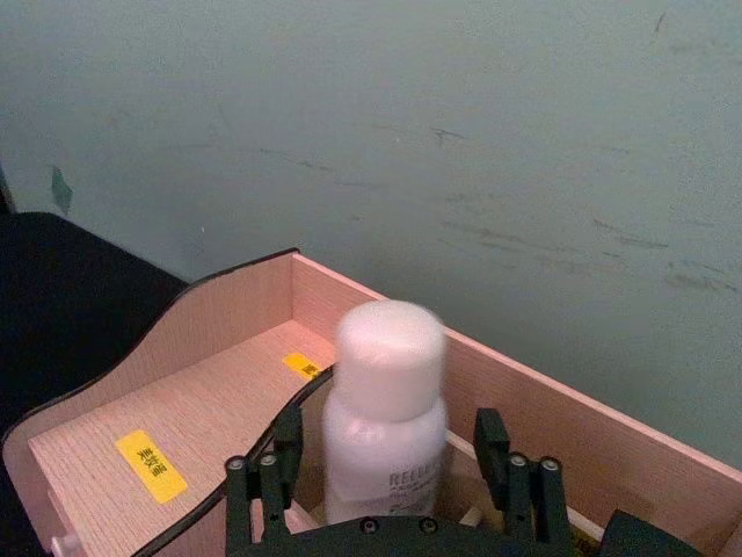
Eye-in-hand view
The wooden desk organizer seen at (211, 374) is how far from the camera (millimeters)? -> 281 millimetres
